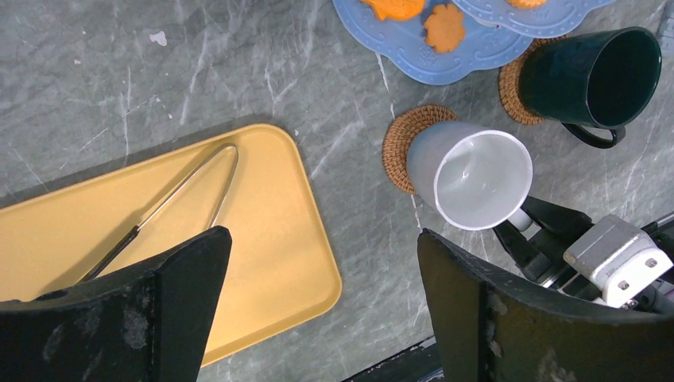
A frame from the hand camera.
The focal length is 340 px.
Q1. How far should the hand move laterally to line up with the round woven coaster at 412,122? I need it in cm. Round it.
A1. Best guess: 8 centimetres to the right.

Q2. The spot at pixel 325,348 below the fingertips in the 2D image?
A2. Yes.

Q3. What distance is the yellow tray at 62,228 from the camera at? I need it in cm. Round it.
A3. It's about 29 centimetres away.

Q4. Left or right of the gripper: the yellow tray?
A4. I'm going with left.

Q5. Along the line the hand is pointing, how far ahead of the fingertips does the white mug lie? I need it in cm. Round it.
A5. 17 centimetres forward.

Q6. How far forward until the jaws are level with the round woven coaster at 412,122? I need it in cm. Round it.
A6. About 20 centimetres along the axis.

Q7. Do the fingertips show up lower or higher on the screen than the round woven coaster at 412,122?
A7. The fingertips are lower in the photo.

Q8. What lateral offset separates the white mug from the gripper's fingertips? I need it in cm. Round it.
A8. 14 centimetres to the right or so.

